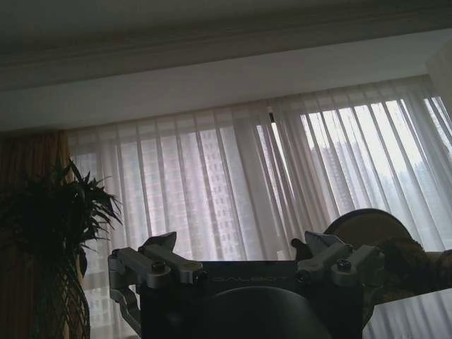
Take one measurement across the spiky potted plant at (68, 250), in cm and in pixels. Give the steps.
Physical span ≈ 94.7 cm
Opposite edges: (47, 174), (89, 325)
Span in the image = √((89 − 47)² + (325 − 174)²) = 157 px
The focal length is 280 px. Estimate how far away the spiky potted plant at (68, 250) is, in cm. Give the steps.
Depth = focal length × physical span / span in the image = 280 × 94.7 / 157 = 168.9 cm
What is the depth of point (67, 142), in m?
2.517
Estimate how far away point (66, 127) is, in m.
2.441
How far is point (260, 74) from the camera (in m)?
2.202
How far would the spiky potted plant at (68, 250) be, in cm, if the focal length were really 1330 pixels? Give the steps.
Depth = focal length × physical span / span in the image = 1330 × 94.7 / 157 = 802.2 cm
